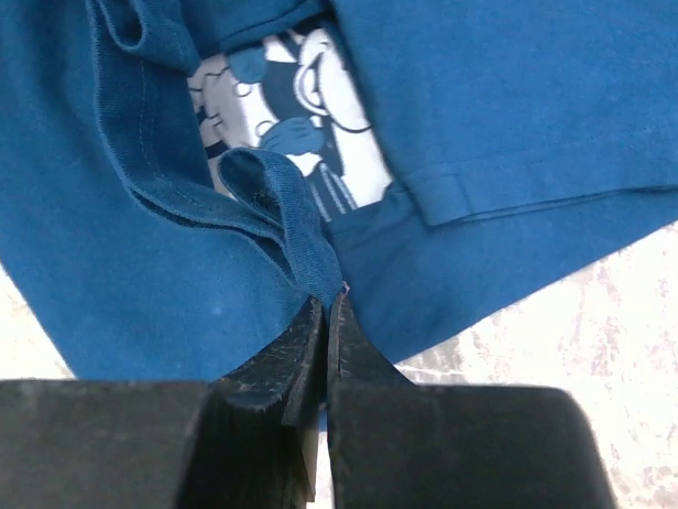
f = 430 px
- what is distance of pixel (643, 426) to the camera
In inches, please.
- Looks like 8.4 in.
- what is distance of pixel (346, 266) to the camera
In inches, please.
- Looks like 7.9 in.
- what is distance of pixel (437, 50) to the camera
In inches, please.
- Looks like 7.2 in.
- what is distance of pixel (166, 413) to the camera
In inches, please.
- Looks like 1.3 in.
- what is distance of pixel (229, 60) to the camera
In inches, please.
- Looks like 7.9 in.
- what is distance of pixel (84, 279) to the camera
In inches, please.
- Looks like 7.5 in.
